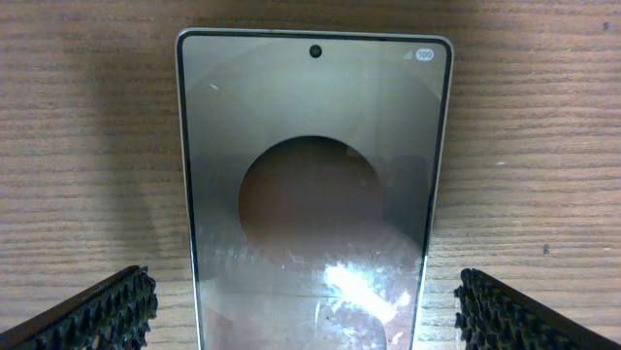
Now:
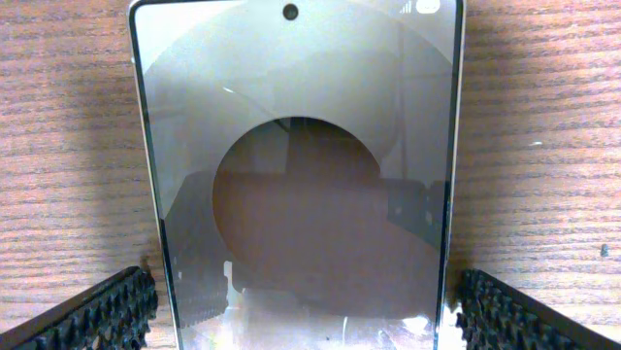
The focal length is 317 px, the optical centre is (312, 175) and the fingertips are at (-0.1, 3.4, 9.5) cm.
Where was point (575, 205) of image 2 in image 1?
[527, 213]
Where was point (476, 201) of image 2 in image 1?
[451, 207]
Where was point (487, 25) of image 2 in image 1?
[468, 68]
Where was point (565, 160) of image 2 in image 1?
[521, 178]
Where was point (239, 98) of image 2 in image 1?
[268, 116]
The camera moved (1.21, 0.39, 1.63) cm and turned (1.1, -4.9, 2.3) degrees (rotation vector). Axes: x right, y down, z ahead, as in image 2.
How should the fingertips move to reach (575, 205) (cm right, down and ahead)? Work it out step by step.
In image 1: (527, 213)
Lens distortion: small
With the camera's turn undone = (527, 213) rotated by (-1.1, 4.9, -2.3) degrees = (571, 212)
Parallax in y = 212 - 205 = 7 px, too small to triangulate
Depth ~ 8.9 cm
Right of the camera = (x - centre x) * depth / focal length = (575 - 312) * 8.9 / 317 = 7.4 cm
Down from the camera = (y - centre y) * depth / focal length = (205 - 175) * 8.9 / 317 = 0.8 cm
Offset = (right, down, depth) - fingertips = (7.4, 0.8, 8.9) - (-0.1, 3.4, 9.5) = (7.5, -2.6, -0.6) cm
Between the fingers? no
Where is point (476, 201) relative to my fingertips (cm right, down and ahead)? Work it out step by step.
In image 1: (451, 207)
Lens distortion: small, but the shift is too small to rely on once the turn is undone
Depth ~ 9.0 cm
Right of the camera = (x - centre x) * depth / focal length = (476 - 312) * 9.0 / 317 = 4.7 cm
Down from the camera = (y - centre y) * depth / focal length = (201 - 175) * 9.0 / 317 = 0.7 cm
Offset = (right, down, depth) - fingertips = (4.7, 0.7, 9.0) - (-0.1, 3.4, 9.5) = (4.8, -2.7, -0.5) cm
Between the fingers? no
